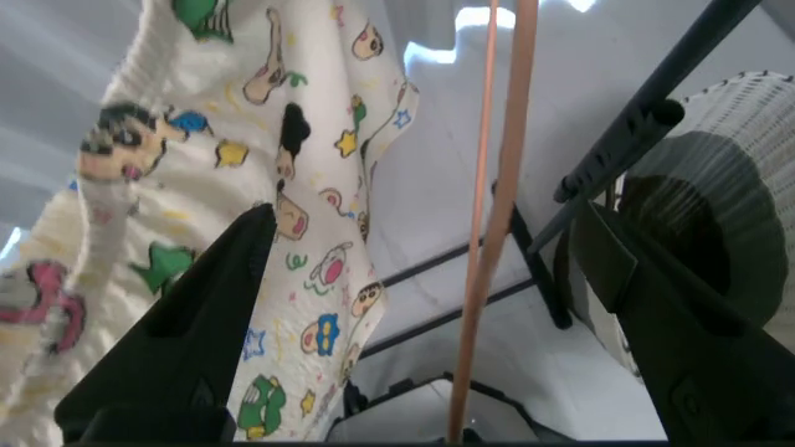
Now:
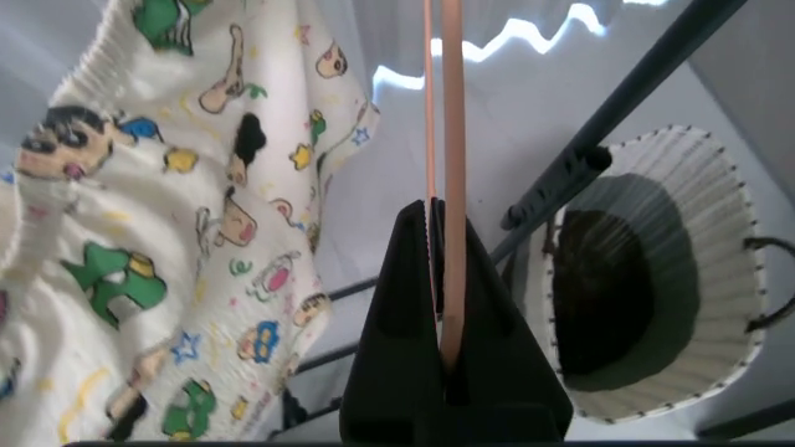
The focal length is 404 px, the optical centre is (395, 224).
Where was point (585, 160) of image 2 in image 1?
[652, 116]
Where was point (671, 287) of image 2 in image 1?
[750, 251]
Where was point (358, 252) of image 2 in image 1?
[403, 237]
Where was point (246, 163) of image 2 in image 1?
[293, 154]
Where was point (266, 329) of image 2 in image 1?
[326, 322]
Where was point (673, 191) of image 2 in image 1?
[748, 146]
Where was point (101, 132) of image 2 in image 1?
[153, 129]
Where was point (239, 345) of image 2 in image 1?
[302, 339]
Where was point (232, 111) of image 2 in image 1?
[276, 100]
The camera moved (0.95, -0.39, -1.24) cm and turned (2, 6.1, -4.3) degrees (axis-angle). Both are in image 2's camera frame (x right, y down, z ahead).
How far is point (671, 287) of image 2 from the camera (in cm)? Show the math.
Same point in image 1: (750, 251)
Lens distortion: small
Without the rotation = (750, 251) rotated by (-2, -6.1, 4.3) degrees = (678, 285)
Disparity in x = 678 - 671 = 7 px, too small to triangulate
Depth: about 81.5 cm
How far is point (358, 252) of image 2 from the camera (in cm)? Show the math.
Same point in image 1: (403, 237)
Lens distortion: small
Without the rotation = (403, 237) rotated by (-2, -6.1, 4.3) degrees = (358, 250)
Disparity in y = 250 - 252 = -2 px, too small to triangulate
Depth: about 108.9 cm
